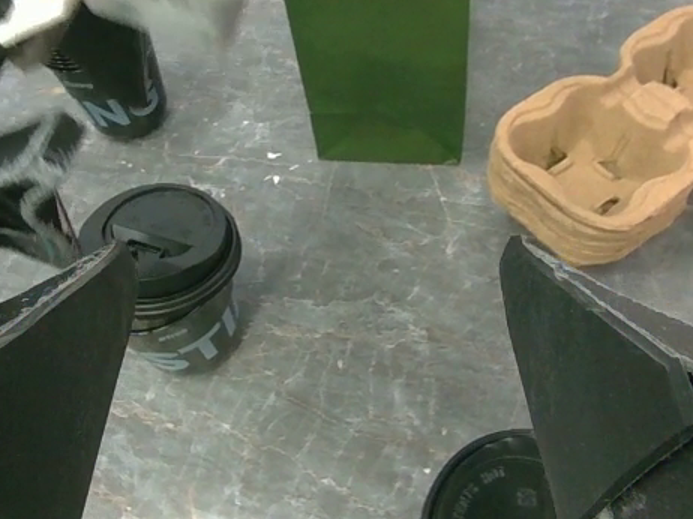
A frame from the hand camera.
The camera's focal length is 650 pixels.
Say whether the black cup located at (170, 221) is left of the gripper. Return a boolean. -> True
Along the gripper's pointing direction, how far is the fingertip plane from the black cup located at (170, 221), in mm? -> 127
